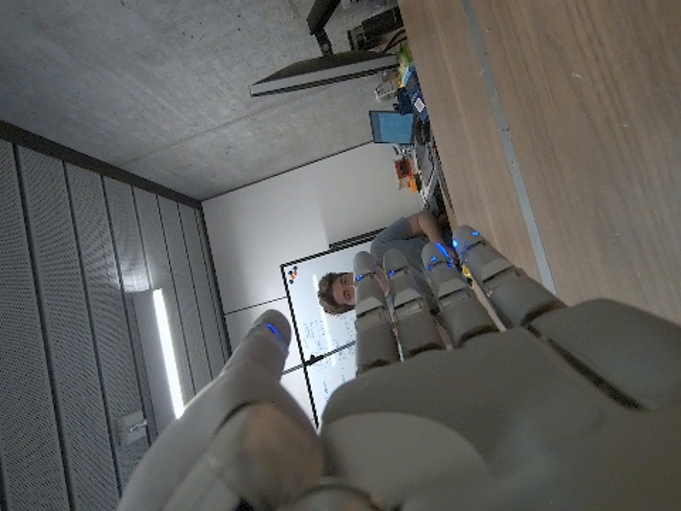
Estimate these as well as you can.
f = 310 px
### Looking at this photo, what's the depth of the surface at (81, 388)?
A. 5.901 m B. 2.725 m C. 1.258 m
C

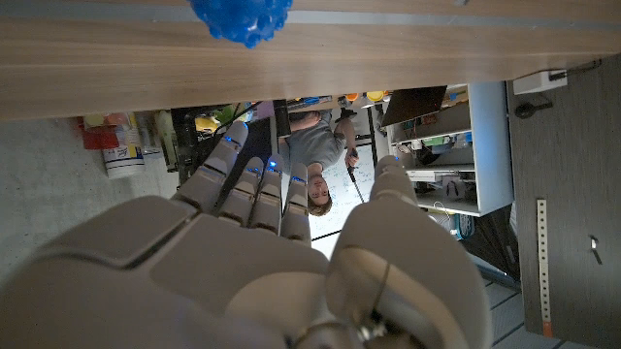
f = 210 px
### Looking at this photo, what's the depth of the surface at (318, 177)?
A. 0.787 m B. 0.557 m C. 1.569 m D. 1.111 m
C

